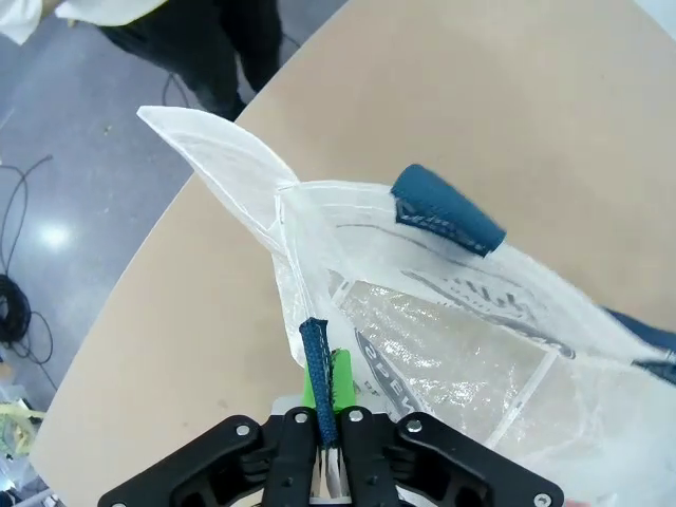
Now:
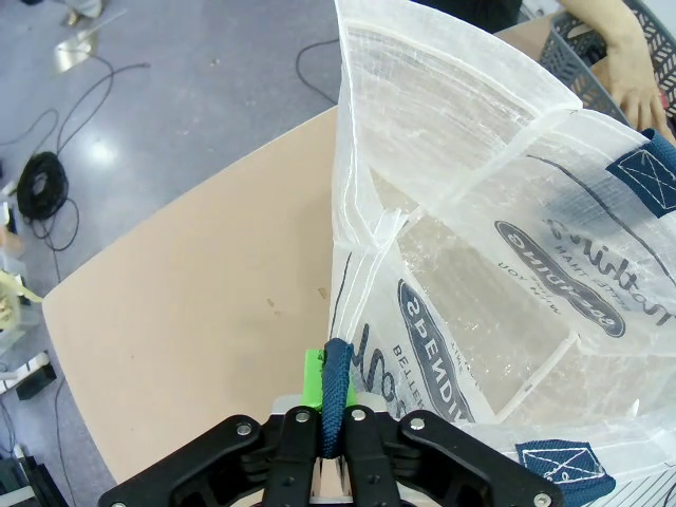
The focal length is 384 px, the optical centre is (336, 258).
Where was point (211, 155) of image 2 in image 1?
[137, 223]
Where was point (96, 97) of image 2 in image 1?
[18, 206]
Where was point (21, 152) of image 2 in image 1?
out of view
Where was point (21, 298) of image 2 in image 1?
[31, 419]
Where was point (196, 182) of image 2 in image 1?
[134, 254]
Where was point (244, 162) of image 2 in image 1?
[110, 303]
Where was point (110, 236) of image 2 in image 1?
[81, 332]
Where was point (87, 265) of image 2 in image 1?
[42, 427]
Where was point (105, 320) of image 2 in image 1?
[76, 469]
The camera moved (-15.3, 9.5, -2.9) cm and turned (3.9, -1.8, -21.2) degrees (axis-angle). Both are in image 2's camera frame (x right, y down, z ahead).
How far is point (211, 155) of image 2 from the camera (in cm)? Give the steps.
Match in image 1: (137, 223)
Lens distortion: too large to triangulate
Estimated depth ~ 140.4 cm
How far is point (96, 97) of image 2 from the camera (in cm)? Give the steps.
Match in image 1: (18, 206)
Lens distortion: too large to triangulate
Estimated depth ~ 153.4 cm
